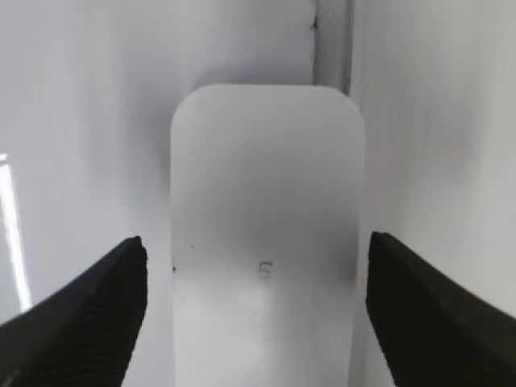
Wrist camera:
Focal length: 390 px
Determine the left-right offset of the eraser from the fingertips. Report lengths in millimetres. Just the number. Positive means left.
-4
